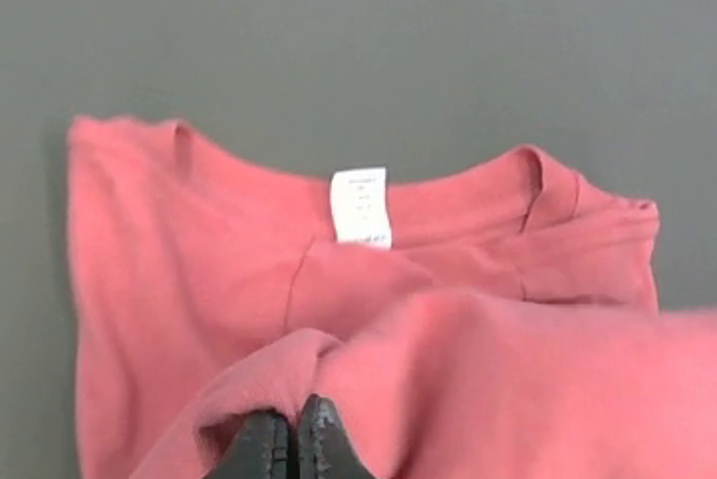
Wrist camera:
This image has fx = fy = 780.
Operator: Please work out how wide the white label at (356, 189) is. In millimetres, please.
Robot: Something like 24 mm.
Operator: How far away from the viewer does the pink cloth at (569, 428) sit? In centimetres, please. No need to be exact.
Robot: Close to 19 cm.
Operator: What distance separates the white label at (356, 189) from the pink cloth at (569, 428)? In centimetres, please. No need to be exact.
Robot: Estimated: 17 cm.
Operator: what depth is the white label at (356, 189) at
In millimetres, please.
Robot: Depth: 329 mm.
